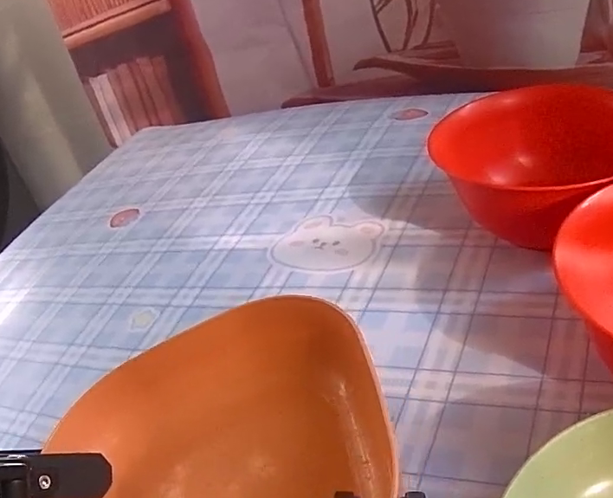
### Along the viewing direction, how far away is the spot at pixel <57, 100> (centimetres)?
130.3 cm.

### The spot at pixel <119, 359> vs the spot at pixel <338, 459>: is the first one nearer the camera? Return a boolean.
False

### Is the spot at pixel <122, 293> nearer to the camera than the spot at pixel <247, 471>, or the other way round?
The spot at pixel <247, 471>.

### depth from camera for the spot at pixel <356, 154>
Report lengths in centimetres.
44.7 cm.

### Say how far the spot at pixel <122, 293> is from the spot at pixel <119, 359>. Report lengths in centimetres.
6.7 cm.

### Can you tell how far the spot at pixel <328, 124> is from the camera (centimetres)?
51.3 cm.

### Compute the norm of the vector from the spot at pixel <338, 459> to the spot at pixel <57, 100>. Report lengths in centimetres.
130.6 cm.

### How far is it from the spot at pixel <356, 154> over to the spot at pixel <247, 471> (centimetres)?
28.5 cm.

